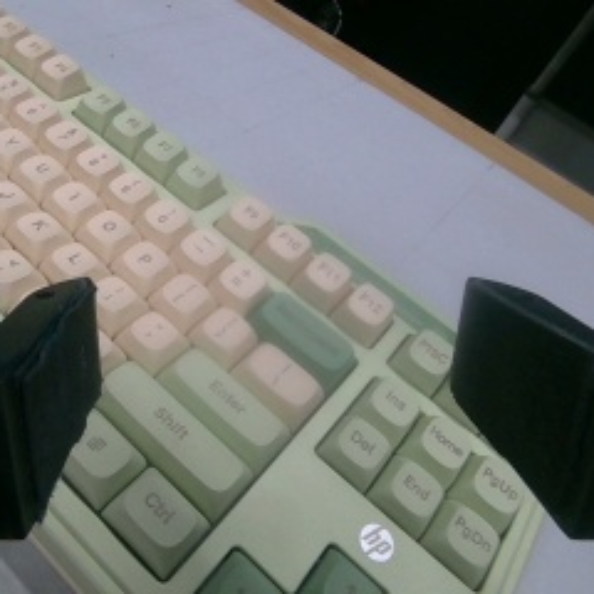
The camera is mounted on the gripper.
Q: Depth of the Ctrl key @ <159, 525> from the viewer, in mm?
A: 132 millimeters, roughly.
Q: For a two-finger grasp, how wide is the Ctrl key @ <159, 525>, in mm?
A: About 16 millimeters.
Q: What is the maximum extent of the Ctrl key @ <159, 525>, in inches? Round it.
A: I'd guess 1 inch.
